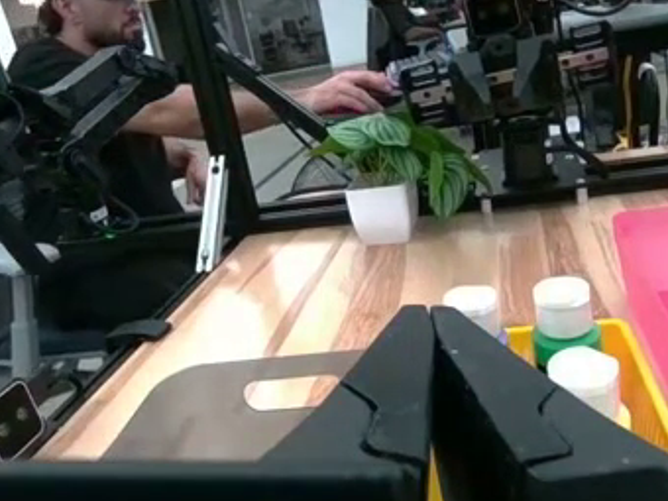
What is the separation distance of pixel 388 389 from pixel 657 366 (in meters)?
0.392

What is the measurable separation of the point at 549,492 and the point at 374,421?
0.064ft

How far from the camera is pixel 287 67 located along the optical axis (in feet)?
15.170

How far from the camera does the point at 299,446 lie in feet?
0.205

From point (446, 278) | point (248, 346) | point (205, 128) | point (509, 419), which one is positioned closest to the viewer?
point (509, 419)

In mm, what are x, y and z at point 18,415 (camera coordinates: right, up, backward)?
(-214, -112, -452)

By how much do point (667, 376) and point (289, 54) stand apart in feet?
14.830

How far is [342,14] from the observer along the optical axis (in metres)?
4.551

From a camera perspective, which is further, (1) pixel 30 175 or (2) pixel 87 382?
(1) pixel 30 175

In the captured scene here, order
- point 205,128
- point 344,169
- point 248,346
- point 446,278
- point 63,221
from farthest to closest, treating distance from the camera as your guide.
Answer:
point 63,221 > point 205,128 > point 344,169 > point 446,278 > point 248,346

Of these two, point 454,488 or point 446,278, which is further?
point 446,278

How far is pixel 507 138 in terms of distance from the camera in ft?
2.362

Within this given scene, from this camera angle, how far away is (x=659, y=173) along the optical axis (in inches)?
27.56

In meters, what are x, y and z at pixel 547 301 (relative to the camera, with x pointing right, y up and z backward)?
(0.104, -0.025, -0.307)

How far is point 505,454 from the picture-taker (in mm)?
63

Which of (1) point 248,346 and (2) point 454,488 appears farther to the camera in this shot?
(1) point 248,346

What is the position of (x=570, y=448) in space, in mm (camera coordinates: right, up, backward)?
(22, -19, -60)

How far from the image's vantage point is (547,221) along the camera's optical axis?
0.676 meters

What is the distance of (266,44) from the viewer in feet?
15.065

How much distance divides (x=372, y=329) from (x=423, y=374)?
456mm

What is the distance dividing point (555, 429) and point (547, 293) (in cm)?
26.2

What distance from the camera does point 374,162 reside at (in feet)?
2.222

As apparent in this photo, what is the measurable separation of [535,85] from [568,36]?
0.050 m
